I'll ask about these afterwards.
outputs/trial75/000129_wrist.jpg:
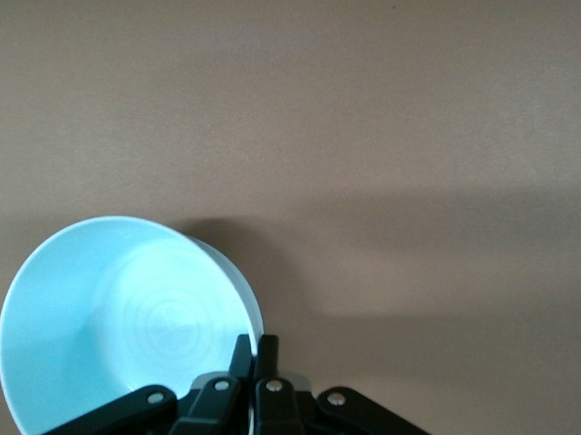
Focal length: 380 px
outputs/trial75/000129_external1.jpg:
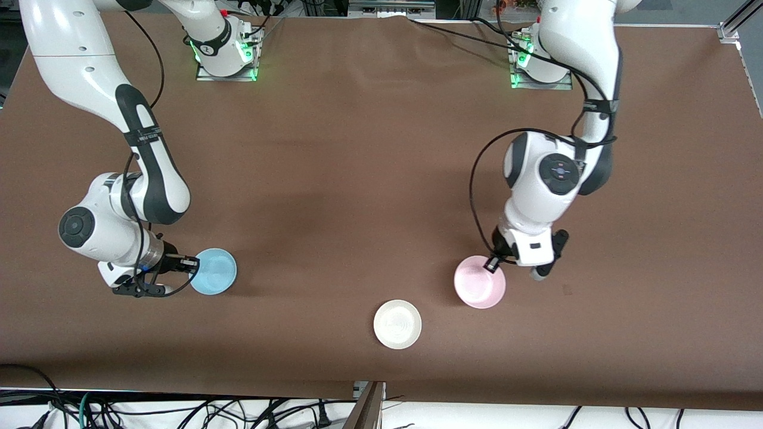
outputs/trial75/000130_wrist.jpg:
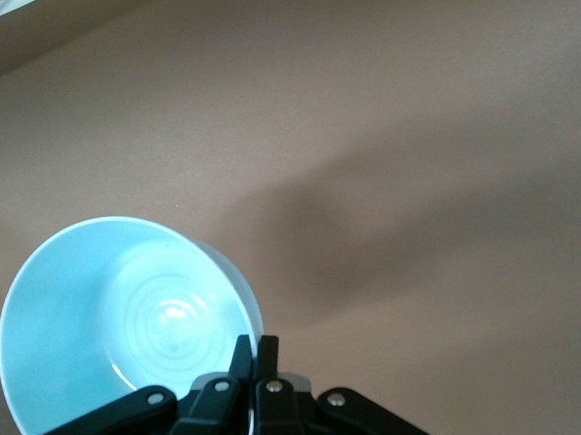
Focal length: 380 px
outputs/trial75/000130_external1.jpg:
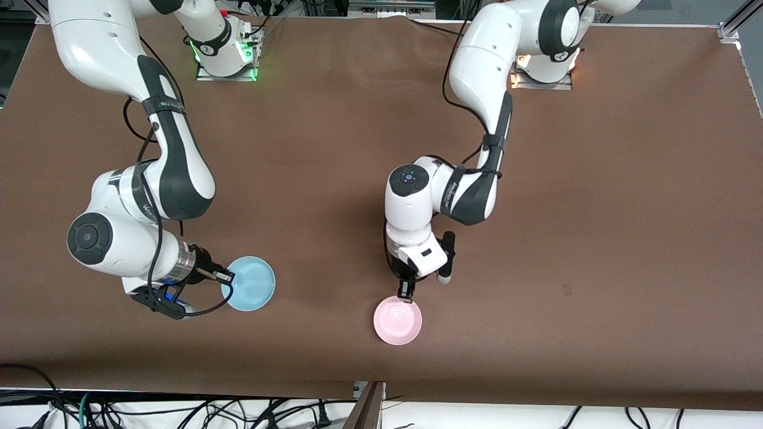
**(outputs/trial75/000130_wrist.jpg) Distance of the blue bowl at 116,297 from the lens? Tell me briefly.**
Looks like 20.2 cm.

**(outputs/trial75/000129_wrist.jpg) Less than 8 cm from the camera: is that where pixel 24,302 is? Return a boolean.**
False

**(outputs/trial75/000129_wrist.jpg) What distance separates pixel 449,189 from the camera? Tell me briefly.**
19.1 cm.

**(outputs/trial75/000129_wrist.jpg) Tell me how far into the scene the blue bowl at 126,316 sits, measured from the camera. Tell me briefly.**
The depth is 20.2 cm.

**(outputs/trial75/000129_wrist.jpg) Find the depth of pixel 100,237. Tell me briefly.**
Close to 17.3 cm.

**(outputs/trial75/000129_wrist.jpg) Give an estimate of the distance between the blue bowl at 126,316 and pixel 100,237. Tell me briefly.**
About 5.3 cm.

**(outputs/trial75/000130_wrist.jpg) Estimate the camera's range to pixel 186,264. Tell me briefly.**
It's about 19.8 cm away.

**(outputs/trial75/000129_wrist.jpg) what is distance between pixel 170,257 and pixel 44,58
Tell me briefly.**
Estimated: 13.0 cm.

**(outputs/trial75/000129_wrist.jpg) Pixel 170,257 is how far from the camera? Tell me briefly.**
Looks like 19.7 cm.

